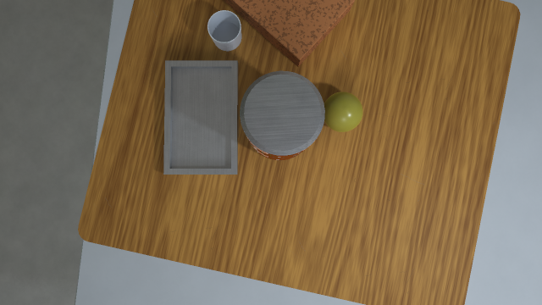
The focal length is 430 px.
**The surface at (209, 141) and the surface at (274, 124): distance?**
12.5 centimetres

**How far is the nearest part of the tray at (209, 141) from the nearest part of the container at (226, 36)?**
1.4 centimetres

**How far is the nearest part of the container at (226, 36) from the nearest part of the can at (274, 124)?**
6.3 centimetres

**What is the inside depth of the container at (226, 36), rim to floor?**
2.8 centimetres

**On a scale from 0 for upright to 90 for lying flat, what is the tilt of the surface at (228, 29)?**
90 deg

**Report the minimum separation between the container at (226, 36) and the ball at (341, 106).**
11.4 centimetres

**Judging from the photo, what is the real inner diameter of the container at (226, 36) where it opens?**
3.3 centimetres

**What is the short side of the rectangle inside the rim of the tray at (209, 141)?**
6.6 centimetres

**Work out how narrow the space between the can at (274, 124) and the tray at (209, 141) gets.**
0.9 centimetres

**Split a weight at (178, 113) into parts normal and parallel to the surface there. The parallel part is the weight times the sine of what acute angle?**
0 deg

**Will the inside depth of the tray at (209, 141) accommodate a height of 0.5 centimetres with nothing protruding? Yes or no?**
yes

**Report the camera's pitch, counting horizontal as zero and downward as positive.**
87 deg

